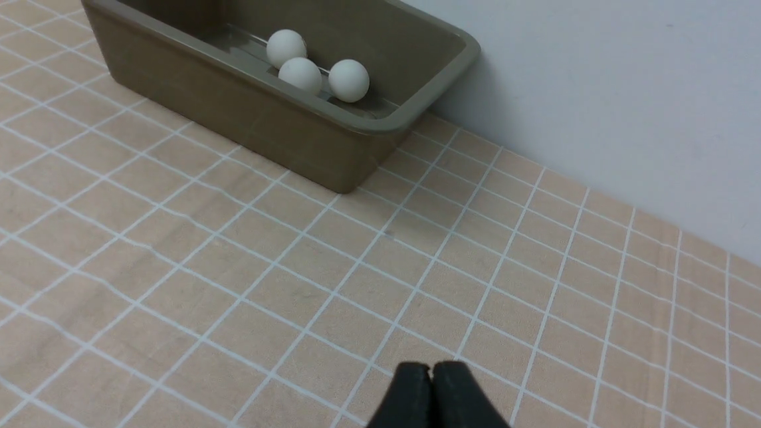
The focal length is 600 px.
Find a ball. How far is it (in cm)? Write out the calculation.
Position in the image: (349, 75)
Endpoints: (334, 65), (364, 96)
Size in pixels = √((364 − 334)² + (96 − 65)²) = 43 px
Actual size ≈ 3.9 cm
Distance = focal length × actual size / size in pixels = 600 × 3.9 / 43 = 54.4 cm
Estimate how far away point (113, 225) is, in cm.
41.8
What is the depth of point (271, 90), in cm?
42.8
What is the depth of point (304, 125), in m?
0.450
